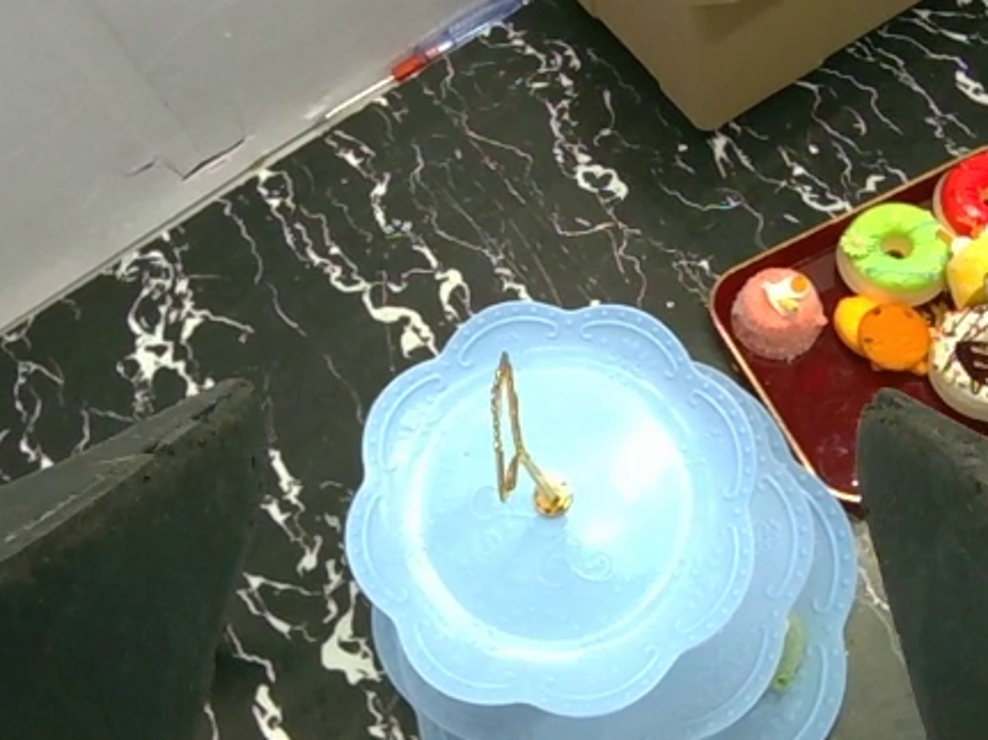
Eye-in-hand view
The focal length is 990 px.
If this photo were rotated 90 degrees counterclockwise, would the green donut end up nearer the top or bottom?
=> top
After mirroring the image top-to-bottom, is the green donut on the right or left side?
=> right
